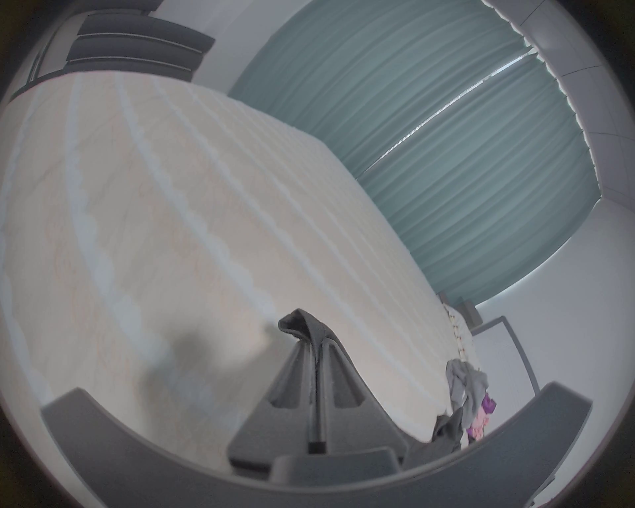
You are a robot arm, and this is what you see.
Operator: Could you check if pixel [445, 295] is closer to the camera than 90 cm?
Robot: Nope.
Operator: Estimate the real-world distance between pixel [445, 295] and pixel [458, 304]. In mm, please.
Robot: 210 mm.
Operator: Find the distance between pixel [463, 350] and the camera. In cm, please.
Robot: 76.0 cm.
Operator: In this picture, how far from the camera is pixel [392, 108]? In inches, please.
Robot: 38.4 in.
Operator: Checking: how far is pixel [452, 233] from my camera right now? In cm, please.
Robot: 119.1 cm.
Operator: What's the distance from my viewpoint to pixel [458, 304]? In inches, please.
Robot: 55.1 in.
